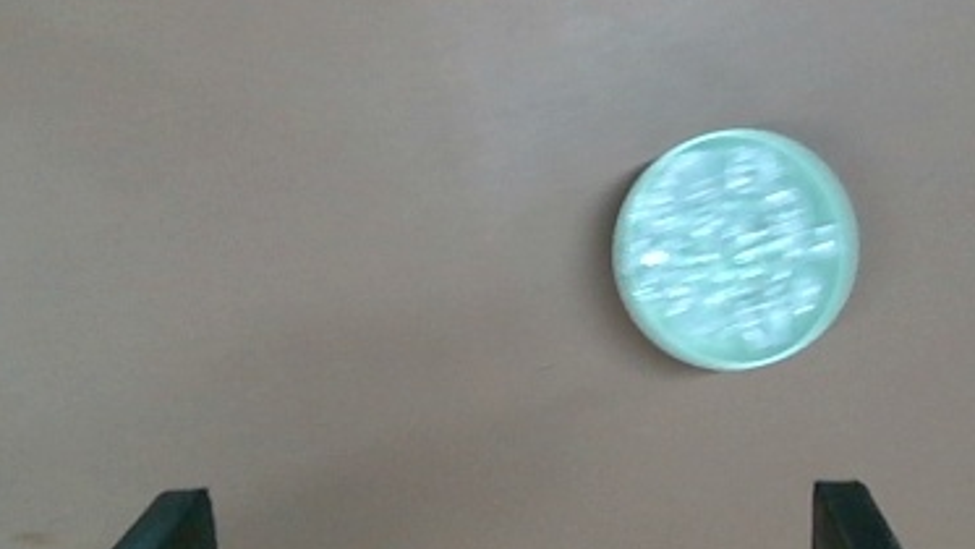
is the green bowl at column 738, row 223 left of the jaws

No

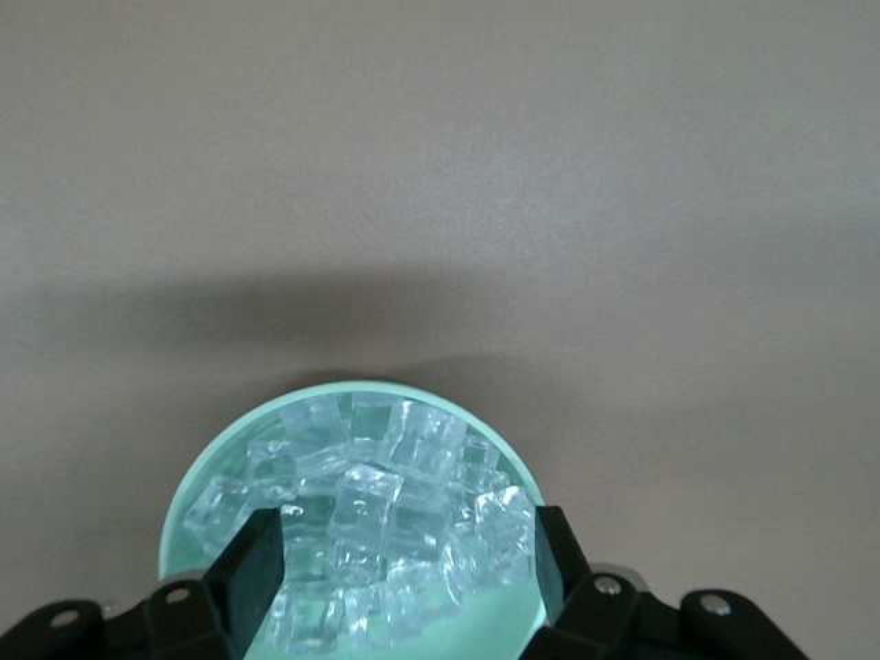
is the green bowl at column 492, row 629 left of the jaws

No

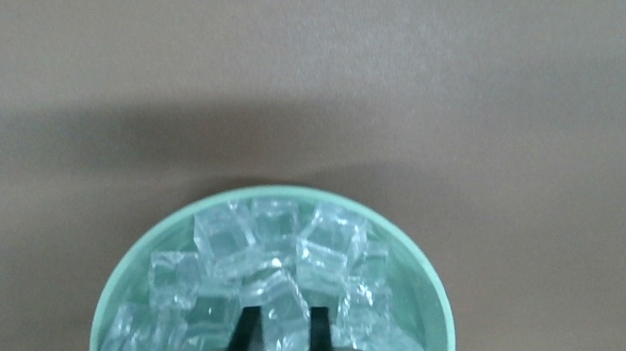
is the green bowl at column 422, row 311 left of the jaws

No

